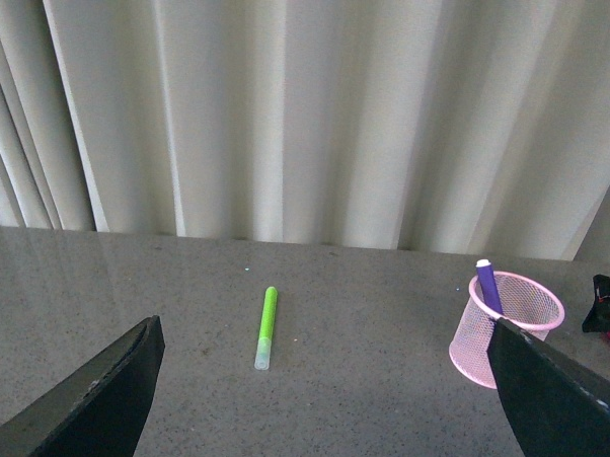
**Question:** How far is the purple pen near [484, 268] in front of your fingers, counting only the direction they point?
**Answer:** 28.5cm

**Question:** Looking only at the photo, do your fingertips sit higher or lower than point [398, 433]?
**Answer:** higher

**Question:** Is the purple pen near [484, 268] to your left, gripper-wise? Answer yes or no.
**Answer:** no

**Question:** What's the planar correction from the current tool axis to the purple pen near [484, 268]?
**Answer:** right by 20.5cm and down by 16.3cm

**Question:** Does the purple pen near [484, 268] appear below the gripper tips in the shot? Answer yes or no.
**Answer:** no

